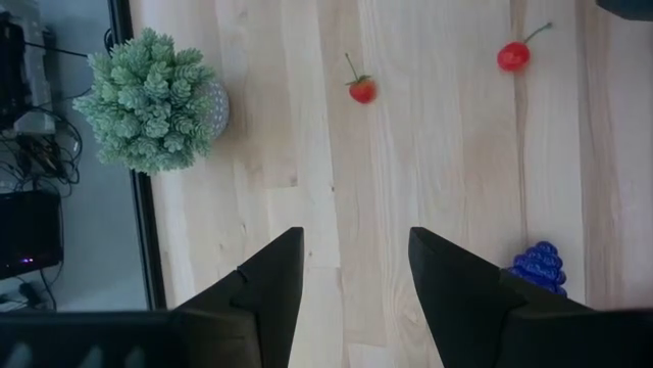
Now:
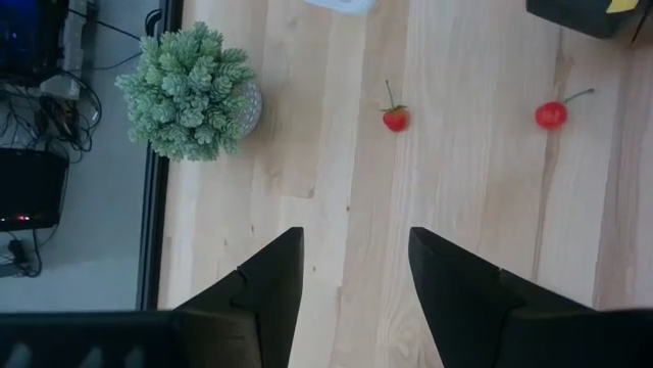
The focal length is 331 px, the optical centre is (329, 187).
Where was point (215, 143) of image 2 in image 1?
[188, 149]
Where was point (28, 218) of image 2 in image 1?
[31, 259]
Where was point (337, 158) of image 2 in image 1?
[312, 142]
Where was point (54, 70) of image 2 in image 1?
[24, 107]
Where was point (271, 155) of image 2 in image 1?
[248, 151]
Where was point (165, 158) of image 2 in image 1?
[144, 175]
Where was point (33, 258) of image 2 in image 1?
[46, 297]
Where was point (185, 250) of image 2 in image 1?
[183, 261]
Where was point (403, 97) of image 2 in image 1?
[365, 66]
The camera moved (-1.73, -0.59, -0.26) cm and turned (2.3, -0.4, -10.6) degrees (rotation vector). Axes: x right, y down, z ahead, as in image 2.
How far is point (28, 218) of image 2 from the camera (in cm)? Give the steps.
In image 1: (31, 259)
Lens distortion: small
With the camera's turn undone = (31, 259) rotated by (-2.3, 0.4, 10.6) degrees = (24, 216)
Parallax in x = 24 − 28 = -4 px, too small to triangulate
Depth by eye ≈ 195.6 cm
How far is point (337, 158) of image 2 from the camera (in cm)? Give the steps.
In image 1: (312, 142)
Lens distortion: small
With the camera's turn undone = (312, 142) rotated by (-2.3, 0.4, 10.6) degrees = (322, 153)
Parallax in x = 322 − 337 = -15 px
Pixels from centre = 322 − 329 = -7 px
Depth = (focal length × move right − pixels from centre × move ahead) ÷ parallax = (331 × (-1.73) − (-7) × (-0.26)) ÷ (-15) = (-572.63 − 1.82) ÷ (-15) = -574.45 ÷ (-15) = 38.3 cm
